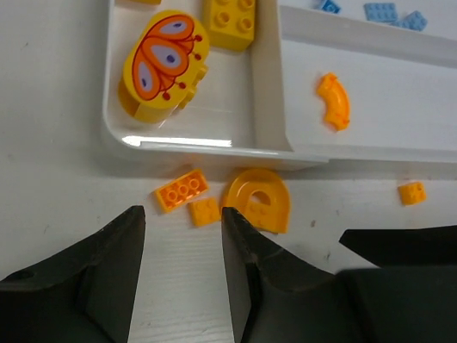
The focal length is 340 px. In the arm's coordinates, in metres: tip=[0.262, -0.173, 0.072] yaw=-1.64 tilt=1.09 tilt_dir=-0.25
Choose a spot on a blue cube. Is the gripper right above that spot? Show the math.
Blue cube: at (328, 4)
Where the gripper would land: (158, 220)
Gap right in the image ≈ 0.127 m
Gap up in the image ≈ 0.166 m
Image right, in the arm's axes = (cos(yaw), sin(yaw)) = (cos(-1.64), sin(-1.64)) = (-0.069, -0.998)
Image up, in the arm's axes = (-sin(yaw), cos(yaw)) = (0.998, -0.069)
Move = gap right · image right + gap up · image up = 0.127 · (-0.069, -0.998) + 0.166 · (0.998, -0.069) = (0.157, -0.138) m
Goal = tip + move = (0.262, -0.173) + (0.157, -0.138) = (0.419, -0.311) m
Length of the move = √(0.157² + (-0.138)²) = 0.209 m
Lined up (within 0.02 m)? 0.209 ≥ 0.02, so no
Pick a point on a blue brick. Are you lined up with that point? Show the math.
Blue brick: at (377, 12)
Where the gripper would land: (158, 220)
Gap right in the image ≈ 0.183 m
Gap up in the image ≈ 0.176 m
Image right, in the arm's axes = (cos(yaw), sin(yaw)) = (cos(-1.64), sin(-1.64)) = (-0.069, -0.998)
Image up, in the arm's axes = (-sin(yaw), cos(yaw)) = (0.998, -0.069)
Move = gap right · image right + gap up · image up = 0.183 · (-0.069, -0.998) + 0.176 · (0.998, -0.069) = (0.163, -0.195) m
Goal = tip + move = (0.262, -0.173) + (0.163, -0.195) = (0.425, -0.368) m
Length of the move = √(0.163² + (-0.195)²) = 0.254 m
Lined up (within 0.02 m)? 0.254 ≥ 0.02, so no
